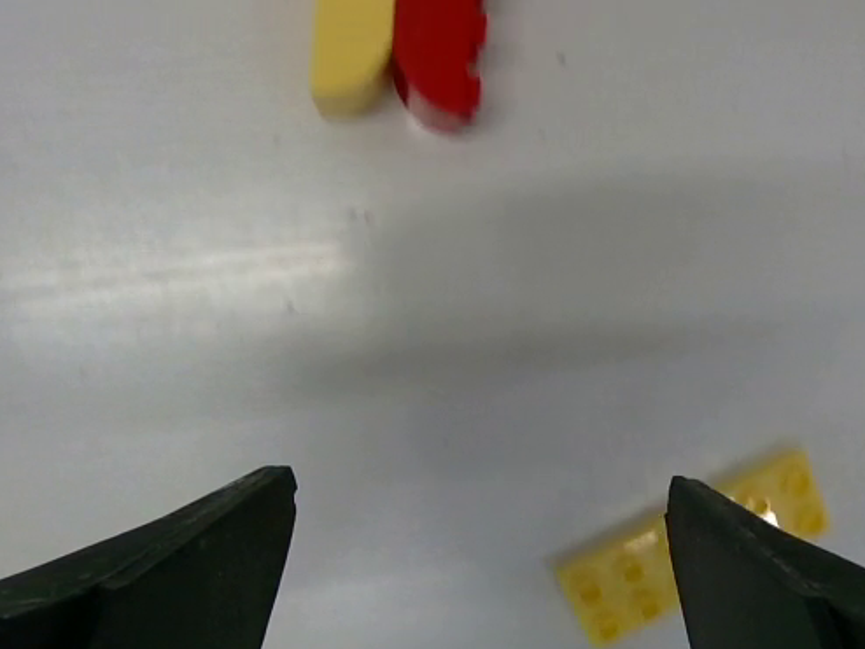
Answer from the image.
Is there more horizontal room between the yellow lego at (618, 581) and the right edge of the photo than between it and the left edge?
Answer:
no
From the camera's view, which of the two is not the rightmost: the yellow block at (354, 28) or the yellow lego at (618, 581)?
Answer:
the yellow block
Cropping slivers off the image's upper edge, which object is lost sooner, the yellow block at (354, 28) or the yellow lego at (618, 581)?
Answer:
the yellow block
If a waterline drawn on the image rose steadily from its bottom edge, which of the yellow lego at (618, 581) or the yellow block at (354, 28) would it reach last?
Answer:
the yellow block
